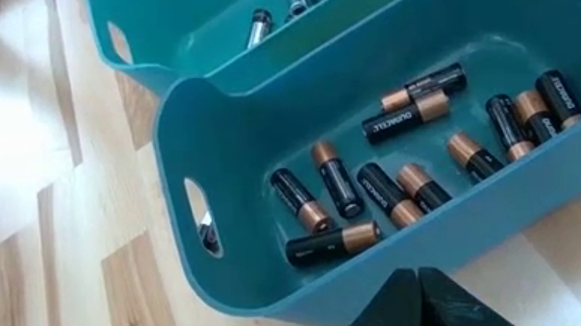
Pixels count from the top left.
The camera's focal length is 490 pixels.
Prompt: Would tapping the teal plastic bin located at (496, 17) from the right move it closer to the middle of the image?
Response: yes

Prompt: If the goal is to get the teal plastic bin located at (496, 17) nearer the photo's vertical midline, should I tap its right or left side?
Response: right

